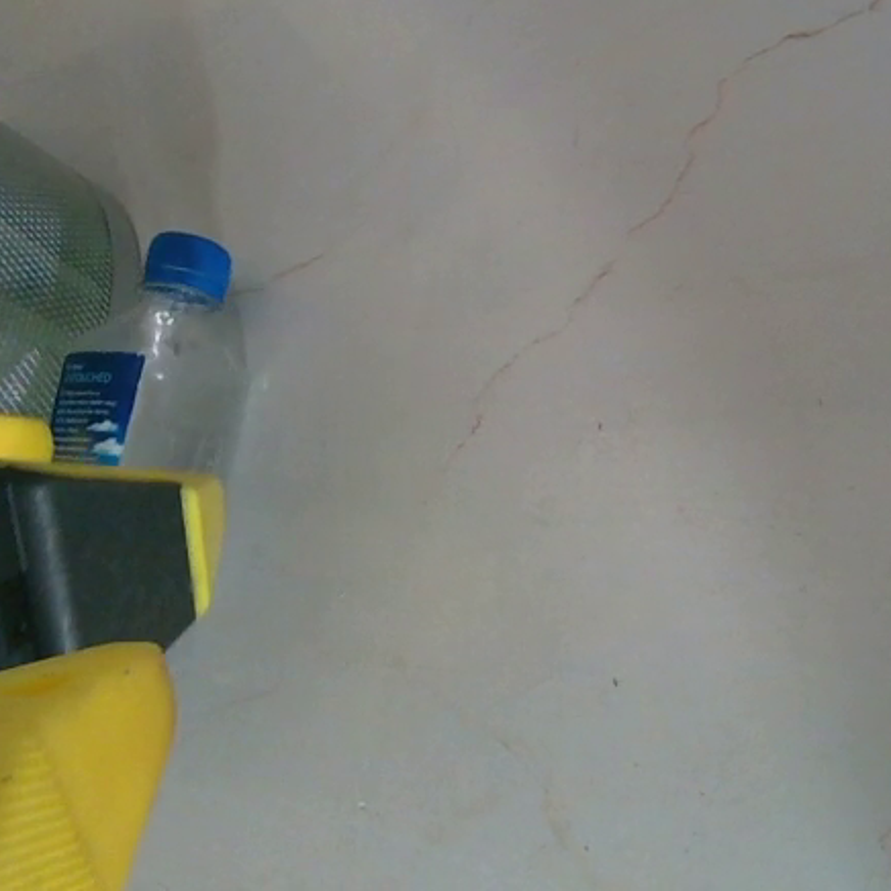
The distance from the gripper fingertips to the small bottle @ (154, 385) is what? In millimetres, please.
235 mm
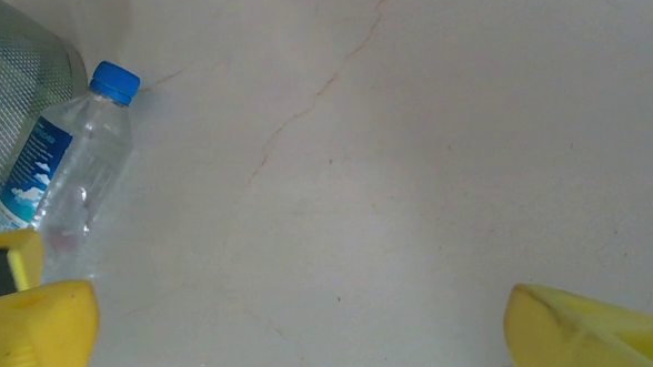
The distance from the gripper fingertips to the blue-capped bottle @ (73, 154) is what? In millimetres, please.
245 mm
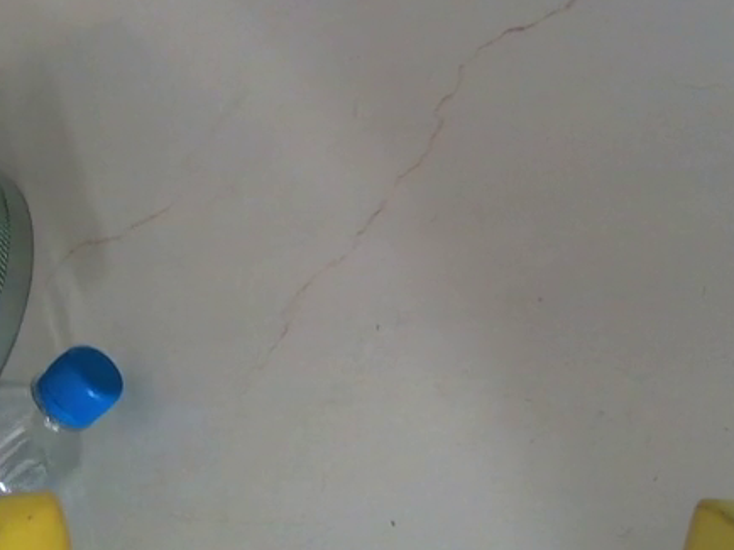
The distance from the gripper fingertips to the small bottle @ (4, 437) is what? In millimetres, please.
254 mm
